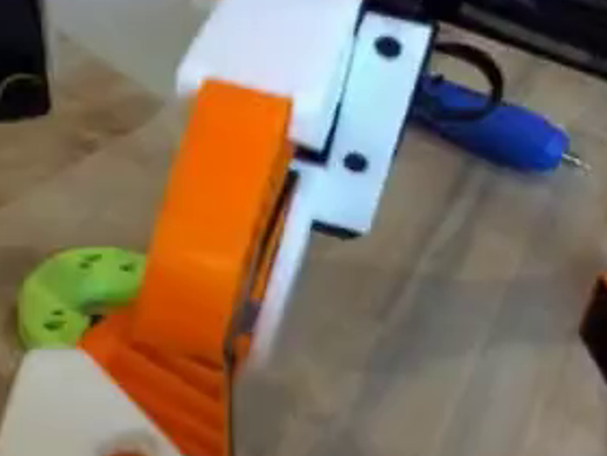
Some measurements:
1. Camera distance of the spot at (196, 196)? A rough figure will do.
14 cm
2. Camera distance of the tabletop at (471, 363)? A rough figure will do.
46 cm
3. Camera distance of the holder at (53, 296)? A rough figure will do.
38 cm
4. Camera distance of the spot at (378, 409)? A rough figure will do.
41 cm
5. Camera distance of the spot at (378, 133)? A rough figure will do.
23 cm
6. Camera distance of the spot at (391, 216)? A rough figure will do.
57 cm
